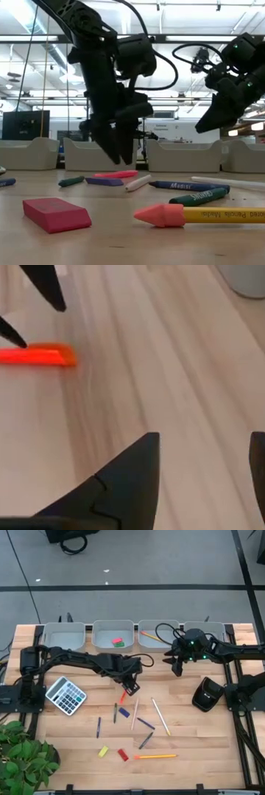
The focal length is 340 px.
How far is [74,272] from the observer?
12.69 inches

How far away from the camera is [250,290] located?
0.806ft

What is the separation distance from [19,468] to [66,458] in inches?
1.24

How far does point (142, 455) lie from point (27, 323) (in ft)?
0.80

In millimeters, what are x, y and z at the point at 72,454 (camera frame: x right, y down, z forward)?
(-37, 36, 227)

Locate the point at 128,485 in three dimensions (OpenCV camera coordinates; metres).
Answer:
(-0.001, 0.018, 0.071)

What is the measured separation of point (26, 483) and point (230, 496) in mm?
126

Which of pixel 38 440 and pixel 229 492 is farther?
pixel 38 440

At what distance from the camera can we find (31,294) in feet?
1.04

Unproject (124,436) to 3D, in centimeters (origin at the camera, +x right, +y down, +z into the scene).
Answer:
(-0.5, 2.5, 22.5)

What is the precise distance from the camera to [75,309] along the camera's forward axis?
295 mm

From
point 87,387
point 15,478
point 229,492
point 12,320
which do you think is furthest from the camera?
point 12,320

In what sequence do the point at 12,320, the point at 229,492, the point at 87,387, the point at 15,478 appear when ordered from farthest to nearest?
the point at 12,320 > the point at 87,387 > the point at 15,478 > the point at 229,492

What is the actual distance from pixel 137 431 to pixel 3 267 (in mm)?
234

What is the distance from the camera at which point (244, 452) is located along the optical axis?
20.0 cm

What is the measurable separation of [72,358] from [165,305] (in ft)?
0.28

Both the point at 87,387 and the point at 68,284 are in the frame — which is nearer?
the point at 87,387

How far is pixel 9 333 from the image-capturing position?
0.24 metres

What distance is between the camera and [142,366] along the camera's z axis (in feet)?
0.82

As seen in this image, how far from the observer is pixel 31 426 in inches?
9.67

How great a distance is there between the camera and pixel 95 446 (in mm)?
226

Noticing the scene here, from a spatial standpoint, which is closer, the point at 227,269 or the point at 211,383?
the point at 211,383

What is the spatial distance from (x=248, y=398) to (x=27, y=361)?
0.17m
